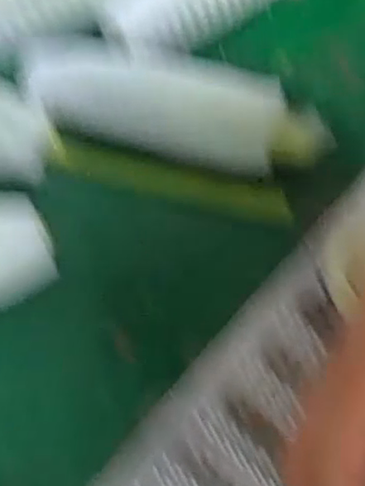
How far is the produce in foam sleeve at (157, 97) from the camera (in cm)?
50.9
